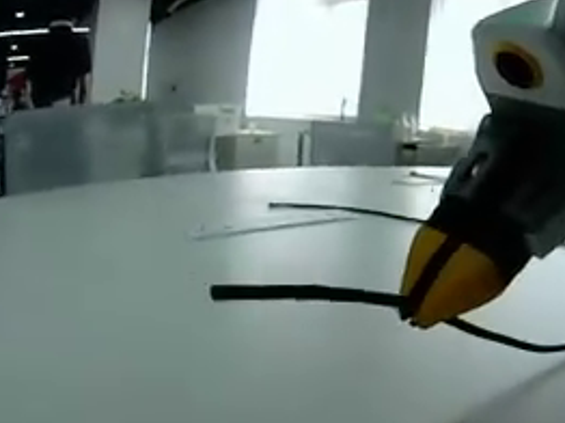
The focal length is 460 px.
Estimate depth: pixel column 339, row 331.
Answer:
34.8 centimetres
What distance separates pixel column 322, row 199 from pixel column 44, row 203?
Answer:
58.2 centimetres
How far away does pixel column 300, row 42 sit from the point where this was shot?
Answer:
455.1 centimetres
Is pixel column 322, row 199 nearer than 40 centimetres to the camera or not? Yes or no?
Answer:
no
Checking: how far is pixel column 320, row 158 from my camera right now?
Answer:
273.6 centimetres
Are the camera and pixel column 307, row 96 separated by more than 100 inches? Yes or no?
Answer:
yes
